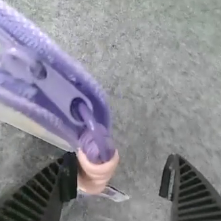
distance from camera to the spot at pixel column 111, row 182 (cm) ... 27.5
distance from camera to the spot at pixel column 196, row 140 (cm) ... 29.7
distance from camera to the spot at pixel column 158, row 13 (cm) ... 34.6
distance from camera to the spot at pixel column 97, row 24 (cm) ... 33.3
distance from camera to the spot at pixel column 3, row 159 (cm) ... 27.3
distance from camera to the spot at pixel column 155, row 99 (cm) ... 30.8
